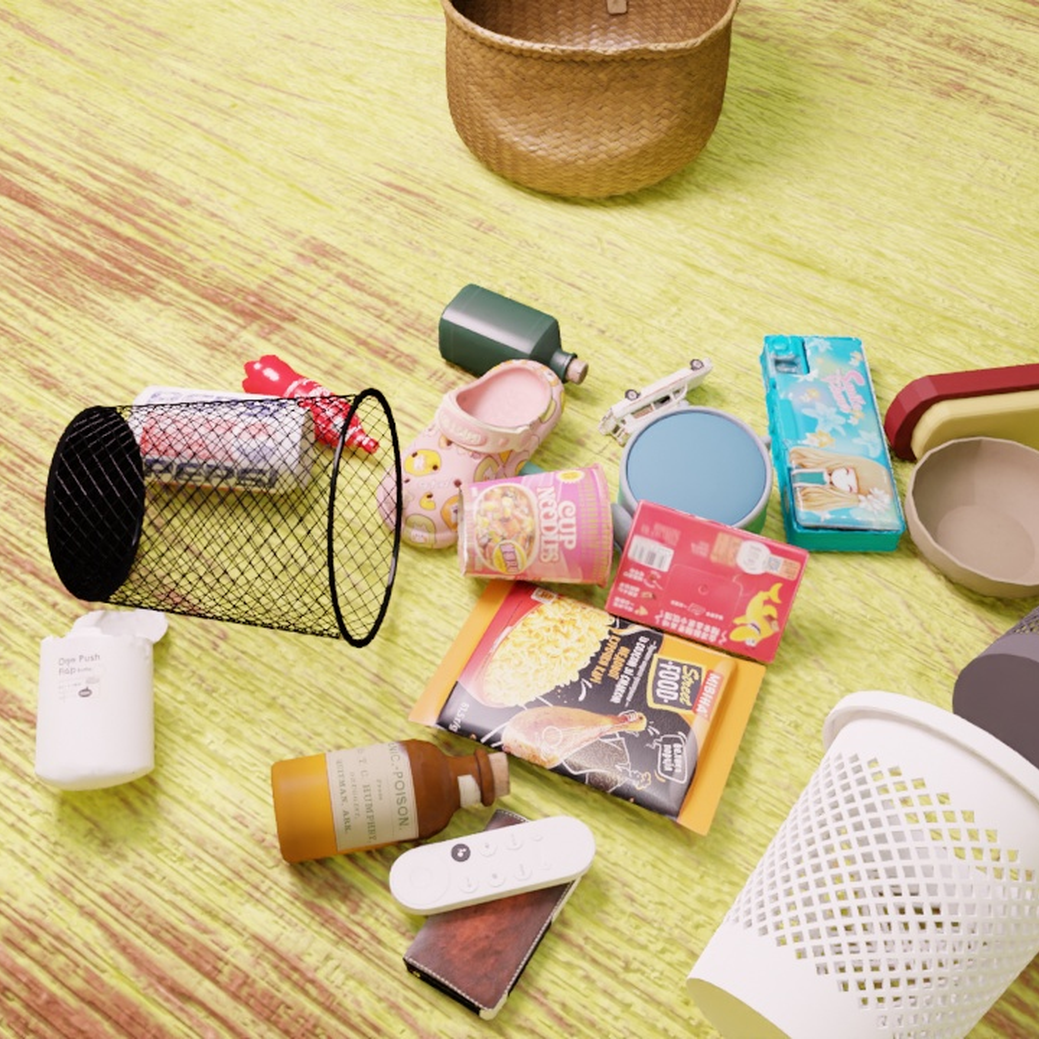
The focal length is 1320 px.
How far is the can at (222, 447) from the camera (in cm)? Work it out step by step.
Edge pixels: (129, 423), (315, 440)
Physical span ≈ 15.0 cm
Apparent span = √((315 − 129)² + (440 − 423)²) = 187 px
Depth = focal length × physical span / apparent span = 1320 × 15.0 / 187 = 105.9 cm
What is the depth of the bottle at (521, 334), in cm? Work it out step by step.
Edge pixels: (440, 316), (585, 376)
Physical span ≈ 13.8 cm
Apparent span = √((585 − 440)² + (376 − 316)²) = 157 px
Depth = focal length × physical span / apparent span = 1320 × 13.8 / 157 = 116.0 cm
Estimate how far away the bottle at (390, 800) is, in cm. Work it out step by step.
Edge pixels: (274, 814), (509, 772)
Physical span ≈ 16.0 cm
Apparent span = √((509 − 274)² + (814 − 772)²) = 239 px
Depth = focal length × physical span / apparent span = 1320 × 16.0 / 239 = 88.4 cm
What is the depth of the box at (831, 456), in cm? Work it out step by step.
Edge pixels: (812, 335), (847, 552)
Physical span ≈ 18.7 cm
Apparent span = √((847 − 812)² + (552 − 335)²) = 220 px
Depth = focal length × physical span / apparent span = 1320 × 18.7 / 220 = 112.2 cm
